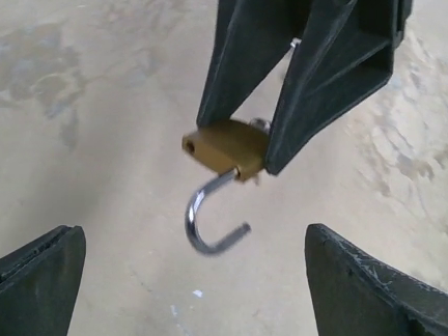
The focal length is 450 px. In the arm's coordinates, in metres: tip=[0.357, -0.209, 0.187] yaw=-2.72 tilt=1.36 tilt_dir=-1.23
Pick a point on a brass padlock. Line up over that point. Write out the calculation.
Brass padlock: at (226, 146)
Where the gripper would land: (116, 323)
Offset right in the image ≈ 0.022 m
Offset up in the image ≈ 0.053 m
Image right, in the arm's axes = (cos(yaw), sin(yaw)) = (cos(-2.72), sin(-2.72)) = (-0.912, -0.409)
Image up, in the arm's axes = (-sin(yaw), cos(yaw)) = (0.409, -0.912)
Move = offset right · image right + offset up · image up = 0.022 · (-0.912, -0.409) + 0.053 · (0.409, -0.912) = (0.002, -0.057) m
New position = tip + move = (0.357, -0.209) + (0.002, -0.057) = (0.359, -0.266) m
Distance to move = √(0.002² + (-0.057)²) = 0.057 m
Lined up before the move (within 0.02 m)? 0.057 ≥ 0.02, so no
